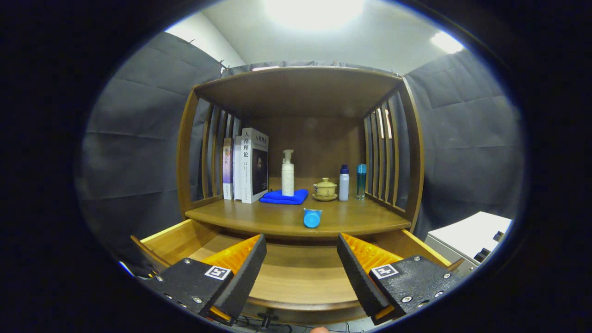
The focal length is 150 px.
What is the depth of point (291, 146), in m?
0.61
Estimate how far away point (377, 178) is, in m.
0.48
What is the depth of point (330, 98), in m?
0.41
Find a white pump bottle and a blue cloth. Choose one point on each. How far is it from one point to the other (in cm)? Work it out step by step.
White pump bottle: pixel (286, 165), depth ≈ 51.6 cm
Blue cloth: pixel (272, 197), depth ≈ 47.4 cm
Difference across the image ≈ 12.5 cm
Depth difference = 51.6 − 47.4 = 4.2 cm
Distance = √(difference across the image² + depth difference²) = √(12.5² + 4.2²) = 13.2 cm
